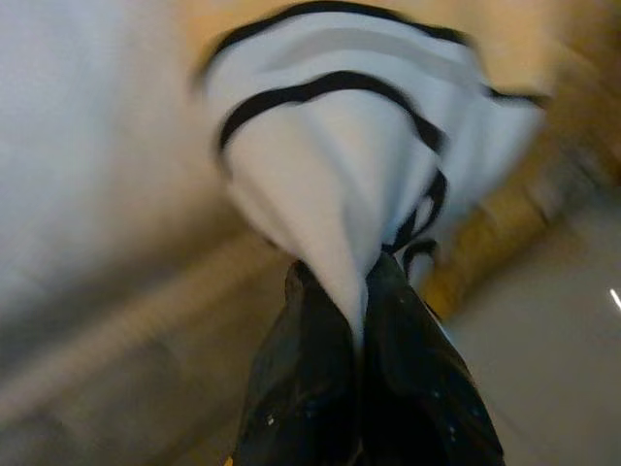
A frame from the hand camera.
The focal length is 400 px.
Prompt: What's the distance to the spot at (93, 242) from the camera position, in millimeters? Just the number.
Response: 174

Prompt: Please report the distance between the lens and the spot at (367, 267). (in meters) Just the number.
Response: 0.069

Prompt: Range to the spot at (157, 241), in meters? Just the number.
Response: 0.182

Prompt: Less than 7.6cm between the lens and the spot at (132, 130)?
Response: no

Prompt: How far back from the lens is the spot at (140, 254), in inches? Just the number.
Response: 7.2

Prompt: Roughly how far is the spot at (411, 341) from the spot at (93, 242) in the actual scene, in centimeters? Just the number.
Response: 16.0

